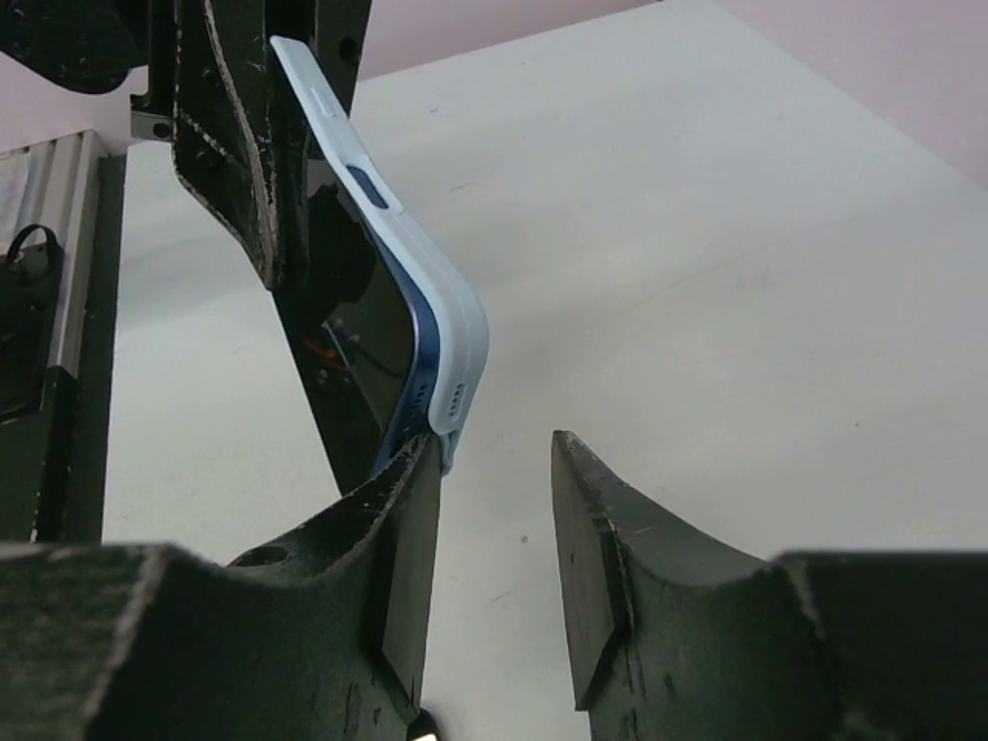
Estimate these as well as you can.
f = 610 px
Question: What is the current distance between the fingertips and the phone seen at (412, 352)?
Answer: Around 1.5 in, I'd say.

